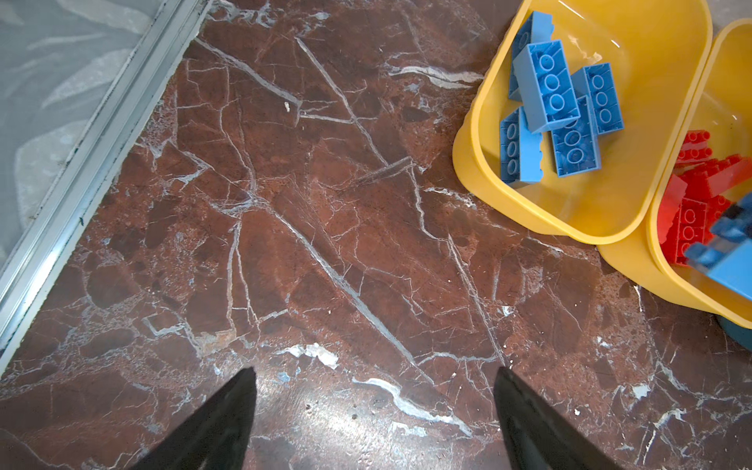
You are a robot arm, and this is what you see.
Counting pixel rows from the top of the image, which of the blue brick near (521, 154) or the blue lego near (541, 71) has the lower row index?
the blue lego
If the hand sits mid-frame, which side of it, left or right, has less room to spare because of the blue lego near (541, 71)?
right
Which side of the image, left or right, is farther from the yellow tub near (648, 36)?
left
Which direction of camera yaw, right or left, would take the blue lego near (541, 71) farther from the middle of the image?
left
